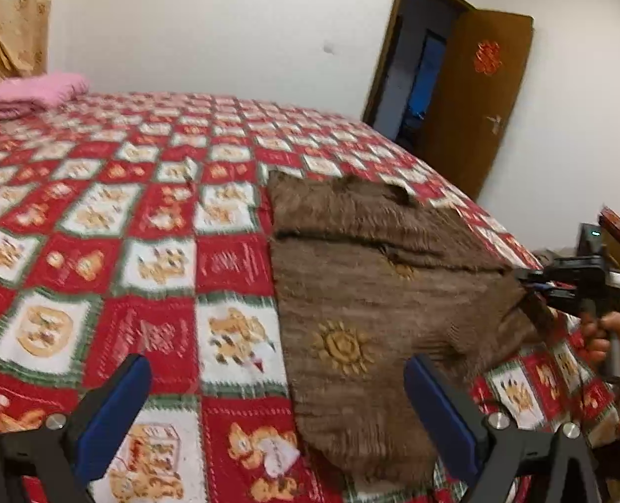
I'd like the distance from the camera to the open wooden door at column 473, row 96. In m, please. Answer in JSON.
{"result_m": 2.144}
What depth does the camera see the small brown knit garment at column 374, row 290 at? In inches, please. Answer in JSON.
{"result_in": 12.8}
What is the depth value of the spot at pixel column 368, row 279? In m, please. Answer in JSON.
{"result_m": 0.336}
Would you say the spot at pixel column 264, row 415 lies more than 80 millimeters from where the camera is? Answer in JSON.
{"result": true}
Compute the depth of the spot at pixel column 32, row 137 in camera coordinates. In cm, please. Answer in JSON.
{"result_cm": 48.4}
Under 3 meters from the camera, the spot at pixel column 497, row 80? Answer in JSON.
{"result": true}
